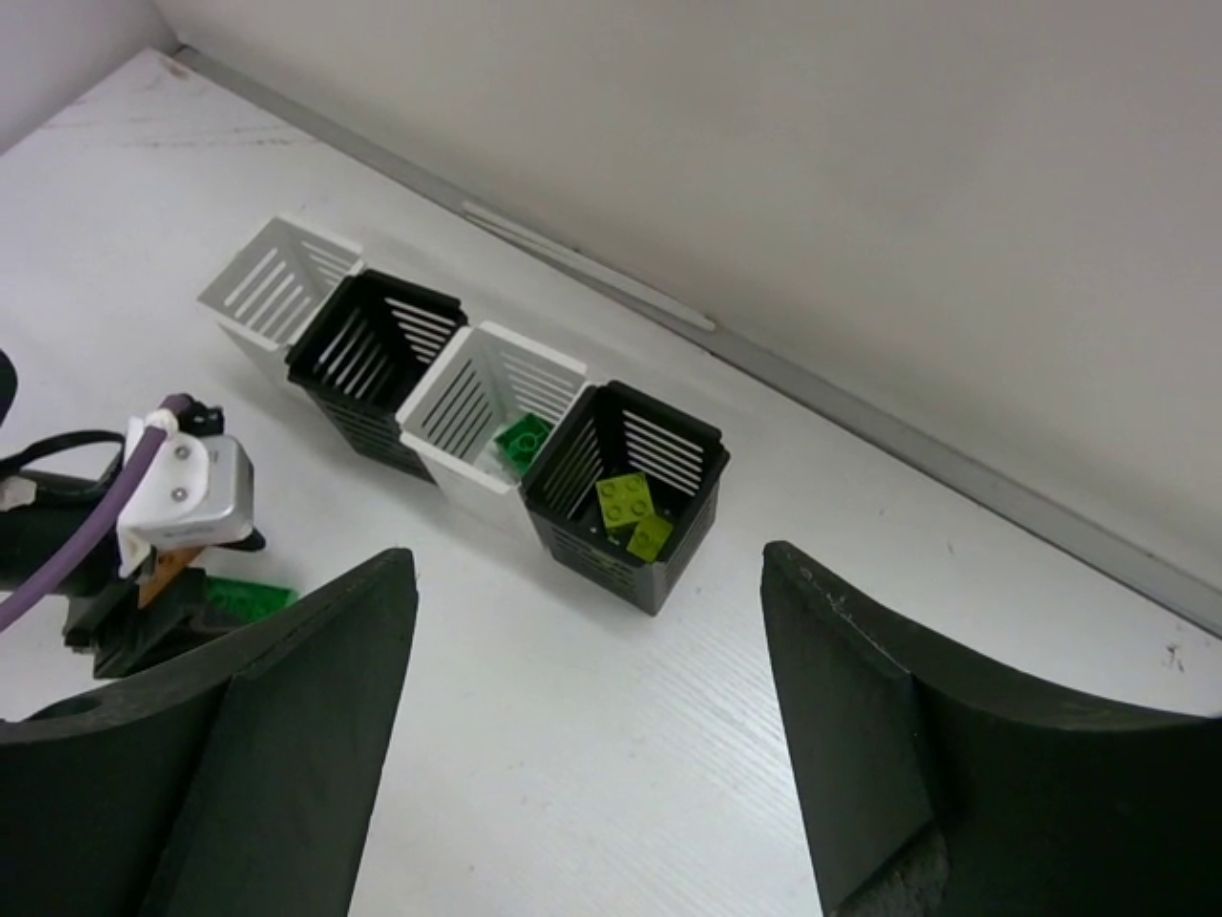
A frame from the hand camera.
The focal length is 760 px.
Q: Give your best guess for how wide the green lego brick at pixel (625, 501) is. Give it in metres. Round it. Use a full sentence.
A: The green lego brick at pixel (625, 501) measures 0.03 metres across.
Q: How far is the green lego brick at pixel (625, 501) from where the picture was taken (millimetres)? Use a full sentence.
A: Measured from the camera, the green lego brick at pixel (625, 501) is 468 millimetres away.
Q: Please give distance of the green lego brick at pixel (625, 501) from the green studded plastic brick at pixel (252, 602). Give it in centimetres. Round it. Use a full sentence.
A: The green lego brick at pixel (625, 501) and the green studded plastic brick at pixel (252, 602) sit about 24 centimetres from each other.
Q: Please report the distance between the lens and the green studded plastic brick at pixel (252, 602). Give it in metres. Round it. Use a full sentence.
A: The green studded plastic brick at pixel (252, 602) appears at a camera distance of 0.47 metres.
